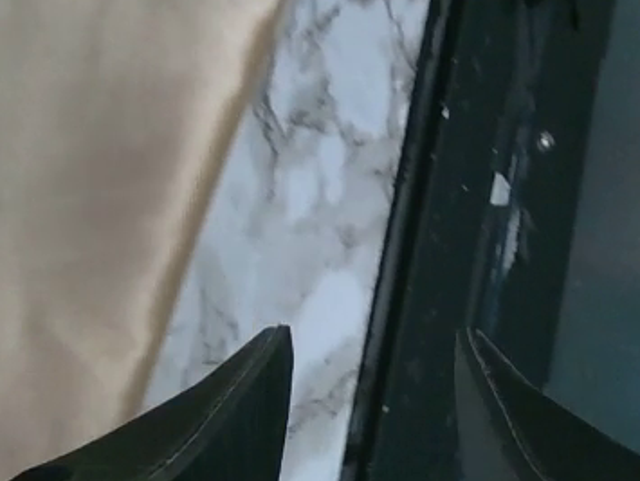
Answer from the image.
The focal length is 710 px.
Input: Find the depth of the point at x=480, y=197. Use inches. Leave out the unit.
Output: 13.5
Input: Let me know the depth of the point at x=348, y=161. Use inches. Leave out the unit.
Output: 11.3
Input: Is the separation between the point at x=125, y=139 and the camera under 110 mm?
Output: No.
